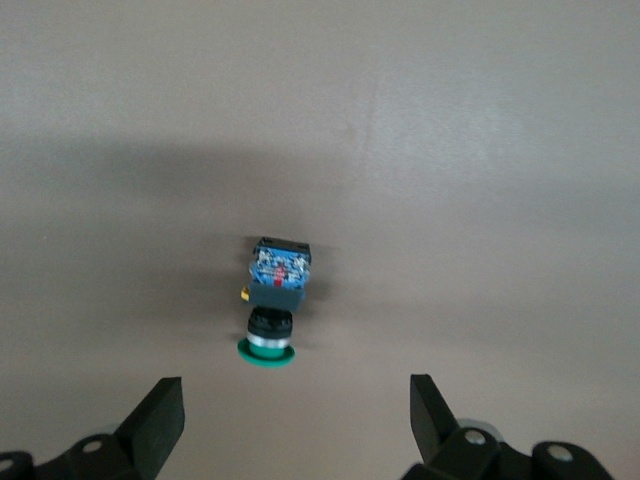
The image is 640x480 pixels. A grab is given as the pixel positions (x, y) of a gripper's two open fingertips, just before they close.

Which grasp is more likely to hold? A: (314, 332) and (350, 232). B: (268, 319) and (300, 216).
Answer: B

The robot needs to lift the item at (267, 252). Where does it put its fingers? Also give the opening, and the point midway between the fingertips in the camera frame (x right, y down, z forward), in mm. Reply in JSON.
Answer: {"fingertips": [[236, 258], [322, 279]], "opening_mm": 57, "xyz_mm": [-28, 18, 253]}

